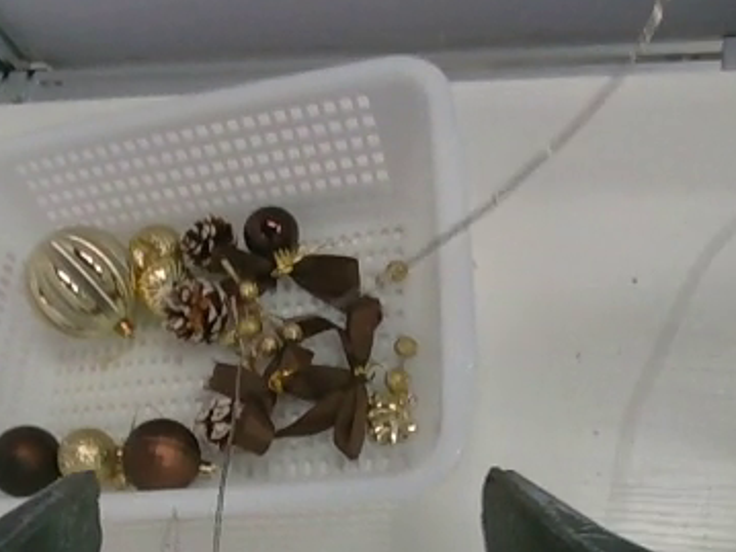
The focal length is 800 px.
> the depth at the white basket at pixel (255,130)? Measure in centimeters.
50.3
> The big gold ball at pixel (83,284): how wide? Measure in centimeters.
6.7
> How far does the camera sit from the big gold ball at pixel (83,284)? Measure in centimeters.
51.8
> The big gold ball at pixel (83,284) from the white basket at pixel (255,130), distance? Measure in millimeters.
148
